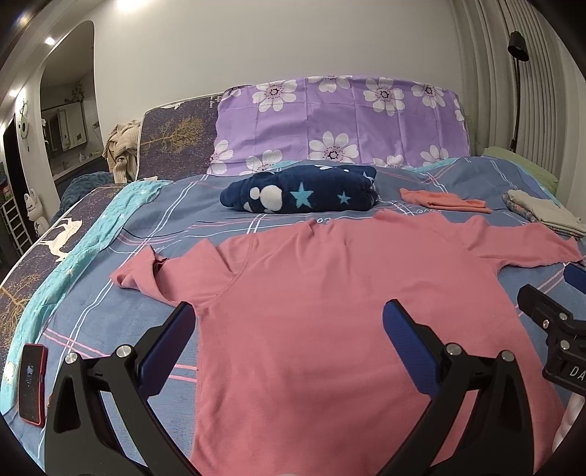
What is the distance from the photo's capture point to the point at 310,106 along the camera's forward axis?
98.7cm

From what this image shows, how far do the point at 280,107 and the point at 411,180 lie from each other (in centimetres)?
72.7

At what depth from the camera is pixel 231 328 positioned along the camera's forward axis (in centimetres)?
22.5

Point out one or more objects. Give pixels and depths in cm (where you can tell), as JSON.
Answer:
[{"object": "pink long-sleeved shirt", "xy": [322, 311], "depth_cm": 23.3}, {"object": "folded navy star blanket", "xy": [304, 192], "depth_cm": 47.8}, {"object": "red phone", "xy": [33, 388]}]

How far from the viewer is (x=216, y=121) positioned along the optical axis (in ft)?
3.400

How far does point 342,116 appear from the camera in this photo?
0.983m

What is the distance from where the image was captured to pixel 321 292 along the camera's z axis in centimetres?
25.9

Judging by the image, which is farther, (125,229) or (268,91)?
(268,91)

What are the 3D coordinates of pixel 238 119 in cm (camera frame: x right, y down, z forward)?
(-27.2, -61.1, 102.5)

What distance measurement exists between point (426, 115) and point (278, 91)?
2.694ft

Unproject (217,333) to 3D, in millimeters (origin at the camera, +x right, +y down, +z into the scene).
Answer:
(-80, 103, 219)

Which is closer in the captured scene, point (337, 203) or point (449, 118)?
point (337, 203)

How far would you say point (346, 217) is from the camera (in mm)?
412

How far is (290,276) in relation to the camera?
289mm

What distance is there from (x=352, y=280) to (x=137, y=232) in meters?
0.553

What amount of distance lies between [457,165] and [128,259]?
3.696 ft

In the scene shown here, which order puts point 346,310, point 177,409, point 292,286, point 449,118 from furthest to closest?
point 449,118
point 292,286
point 346,310
point 177,409

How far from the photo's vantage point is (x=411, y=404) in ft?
0.424
